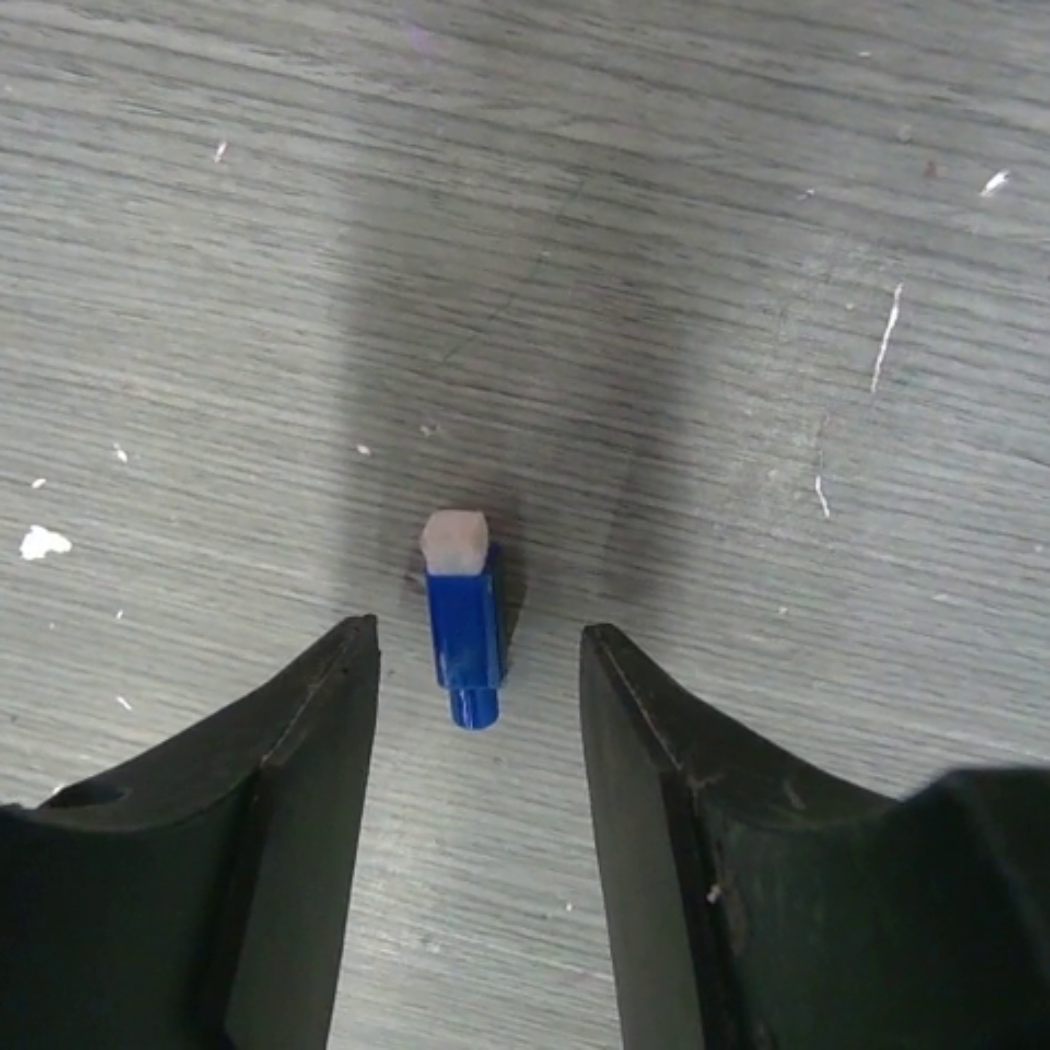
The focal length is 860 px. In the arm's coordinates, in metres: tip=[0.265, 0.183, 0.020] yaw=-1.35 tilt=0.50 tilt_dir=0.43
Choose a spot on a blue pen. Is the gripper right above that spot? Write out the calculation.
Blue pen: pixel (460, 552)
Going straight down, the gripper lands at: (476, 637)
Error right in the image ≈ -0.003 m
Error up in the image ≈ 0.016 m
Image right, in the arm's axes = (cos(yaw), sin(yaw)) = (cos(-1.35), sin(-1.35)) = (0.219, -0.976)
Image up, in the arm's axes = (-sin(yaw), cos(yaw)) = (0.976, 0.219)
Move = error right · image right + error up · image up = -0.003 · (0.219, -0.976) + 0.016 · (0.976, 0.219) = (0.015, 0.006) m
Target = tip + move = (0.265, 0.183) + (0.015, 0.006) = (0.280, 0.189) m
Distance to move = √(0.015² + 0.006²) = 0.016 m
Lined up (within 0.02 m)? 0.016 < 0.02, so yes
